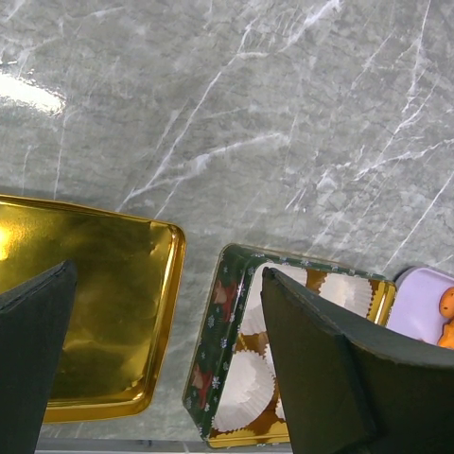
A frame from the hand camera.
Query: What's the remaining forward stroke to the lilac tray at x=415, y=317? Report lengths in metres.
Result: around 0.127 m
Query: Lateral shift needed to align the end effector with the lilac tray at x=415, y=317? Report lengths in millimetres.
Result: right: 293 mm
